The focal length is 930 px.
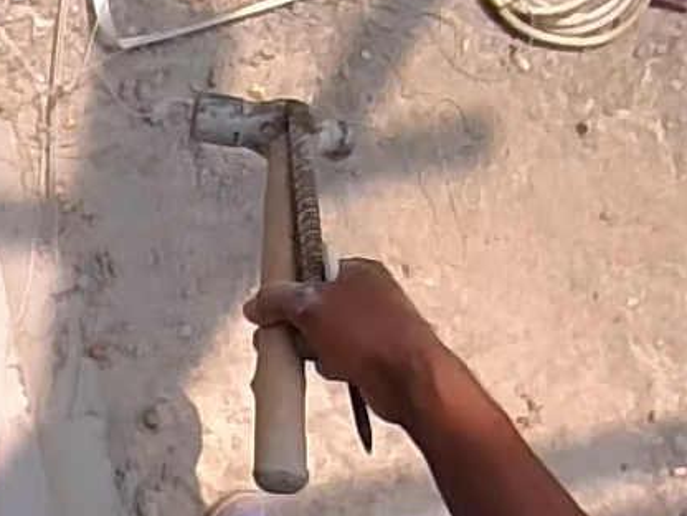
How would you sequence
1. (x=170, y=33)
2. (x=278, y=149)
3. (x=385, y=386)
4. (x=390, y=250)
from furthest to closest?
(x=390, y=250) > (x=170, y=33) > (x=278, y=149) > (x=385, y=386)

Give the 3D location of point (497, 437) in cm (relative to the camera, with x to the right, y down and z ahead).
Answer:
(7.1, 8.5, 45.1)

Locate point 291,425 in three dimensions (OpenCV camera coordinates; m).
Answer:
(-0.030, 0.091, 0.504)

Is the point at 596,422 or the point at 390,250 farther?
the point at 596,422

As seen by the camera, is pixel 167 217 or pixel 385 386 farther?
pixel 167 217

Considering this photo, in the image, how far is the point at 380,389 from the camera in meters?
0.497

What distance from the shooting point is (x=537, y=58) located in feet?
3.291

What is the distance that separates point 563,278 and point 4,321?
22.94 inches

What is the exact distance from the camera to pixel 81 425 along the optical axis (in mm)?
847

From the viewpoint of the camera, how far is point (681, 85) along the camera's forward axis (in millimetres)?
1073

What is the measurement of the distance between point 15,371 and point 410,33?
19.76 inches

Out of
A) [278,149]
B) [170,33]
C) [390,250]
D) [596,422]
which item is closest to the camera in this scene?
[278,149]

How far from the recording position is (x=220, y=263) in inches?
34.80

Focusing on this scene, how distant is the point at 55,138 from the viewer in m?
0.817

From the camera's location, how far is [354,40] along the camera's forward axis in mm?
924

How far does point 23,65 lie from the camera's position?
81.3 cm

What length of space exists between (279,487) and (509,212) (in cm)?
57.3

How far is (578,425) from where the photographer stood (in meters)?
1.045

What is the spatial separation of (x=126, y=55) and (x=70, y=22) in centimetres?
5.7

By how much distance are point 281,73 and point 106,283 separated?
26.1cm

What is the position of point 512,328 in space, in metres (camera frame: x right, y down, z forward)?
(0.173, 0.075, 1.010)

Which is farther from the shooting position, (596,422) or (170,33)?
(596,422)

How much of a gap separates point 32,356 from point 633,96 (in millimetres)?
683
